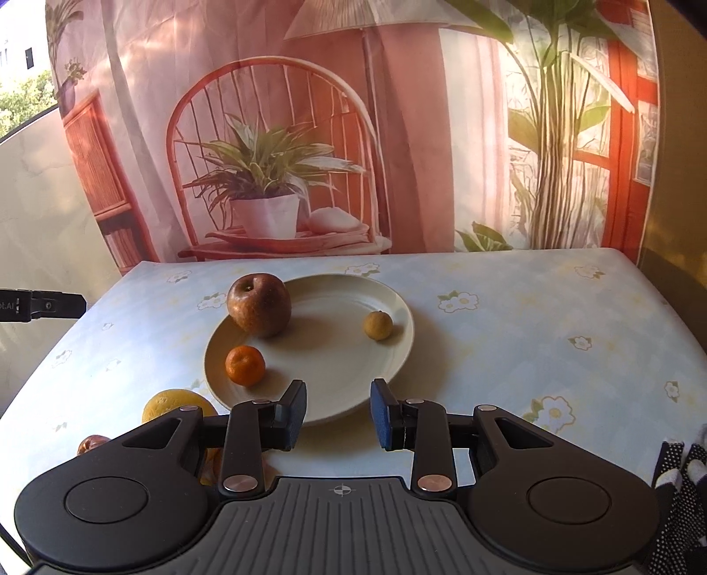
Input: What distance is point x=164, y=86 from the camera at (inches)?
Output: 17.1 inches
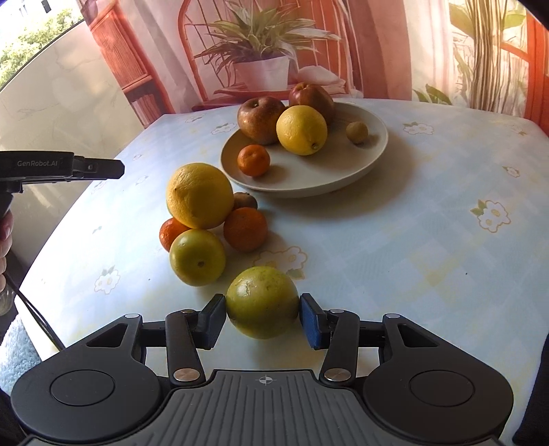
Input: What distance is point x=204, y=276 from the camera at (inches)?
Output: 7.6 inches
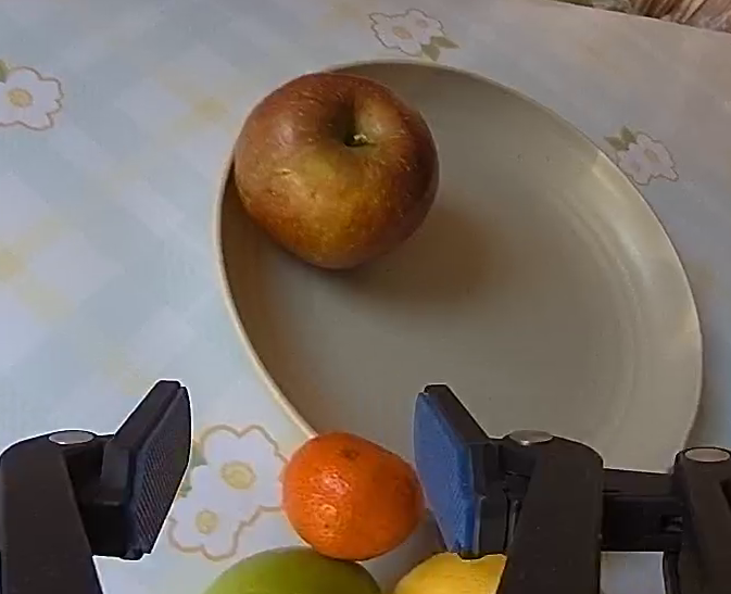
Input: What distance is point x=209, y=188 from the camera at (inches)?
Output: 10.3 inches
